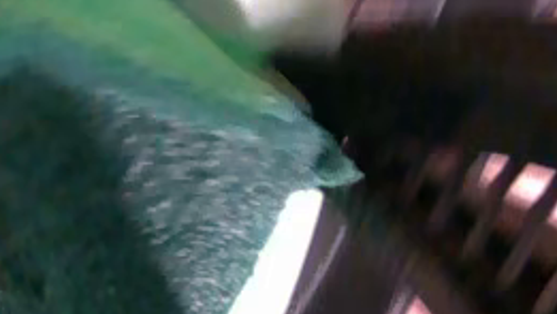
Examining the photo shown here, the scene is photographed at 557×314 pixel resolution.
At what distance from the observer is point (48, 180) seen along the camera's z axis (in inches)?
3.57

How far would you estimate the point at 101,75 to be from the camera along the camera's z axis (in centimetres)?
9.0

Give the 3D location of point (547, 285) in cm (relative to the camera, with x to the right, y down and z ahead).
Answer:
(3.1, 1.5, 9.0)

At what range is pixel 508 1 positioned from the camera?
173 mm

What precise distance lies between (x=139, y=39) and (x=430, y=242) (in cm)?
4.6

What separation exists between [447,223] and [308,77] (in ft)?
0.086

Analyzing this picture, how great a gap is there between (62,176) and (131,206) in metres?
0.010

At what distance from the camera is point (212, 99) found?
94mm

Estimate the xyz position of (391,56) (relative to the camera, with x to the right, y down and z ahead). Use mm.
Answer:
(13, -12, 86)

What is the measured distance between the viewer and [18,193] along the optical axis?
0.298 feet

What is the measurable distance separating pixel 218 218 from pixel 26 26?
1.46 inches

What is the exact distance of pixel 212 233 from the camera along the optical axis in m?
0.096

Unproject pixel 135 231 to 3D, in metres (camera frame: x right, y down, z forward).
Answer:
(-0.019, 0.010, 0.091)

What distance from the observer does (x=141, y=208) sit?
0.301 ft

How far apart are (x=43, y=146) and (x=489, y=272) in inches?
2.28

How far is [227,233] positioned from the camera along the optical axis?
0.319ft

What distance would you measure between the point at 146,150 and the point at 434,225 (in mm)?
37

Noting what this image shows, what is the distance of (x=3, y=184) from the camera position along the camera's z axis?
9.1cm
